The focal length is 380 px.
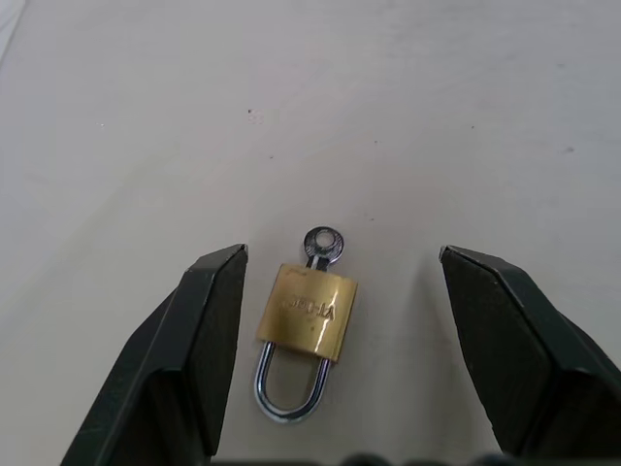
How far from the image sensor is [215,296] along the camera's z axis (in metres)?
0.078

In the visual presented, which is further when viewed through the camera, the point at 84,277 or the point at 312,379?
the point at 84,277

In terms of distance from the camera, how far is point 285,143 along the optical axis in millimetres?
134

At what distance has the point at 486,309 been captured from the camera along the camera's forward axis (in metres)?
0.079

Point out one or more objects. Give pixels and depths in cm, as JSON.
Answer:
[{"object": "brass padlock", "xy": [308, 313], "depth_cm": 9.8}, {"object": "key", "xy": [320, 244], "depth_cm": 11.6}]

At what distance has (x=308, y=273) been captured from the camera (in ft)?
0.339

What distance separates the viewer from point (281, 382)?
0.100m

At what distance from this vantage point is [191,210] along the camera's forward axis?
126mm

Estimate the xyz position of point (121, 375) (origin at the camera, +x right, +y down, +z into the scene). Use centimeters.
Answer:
(-3.0, 2.3, 6.0)

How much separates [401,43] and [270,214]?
89 millimetres

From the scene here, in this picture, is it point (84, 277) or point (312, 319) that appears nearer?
point (312, 319)

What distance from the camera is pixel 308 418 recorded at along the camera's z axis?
3.75 inches

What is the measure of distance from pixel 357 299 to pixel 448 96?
0.082m

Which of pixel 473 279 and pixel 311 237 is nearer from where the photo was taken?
pixel 473 279

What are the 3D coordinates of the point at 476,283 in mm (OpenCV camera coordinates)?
(37, 11, 86)

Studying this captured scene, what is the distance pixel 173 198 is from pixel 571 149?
0.433 ft

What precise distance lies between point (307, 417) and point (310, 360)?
0.014 metres

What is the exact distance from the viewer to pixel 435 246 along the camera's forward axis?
112 millimetres
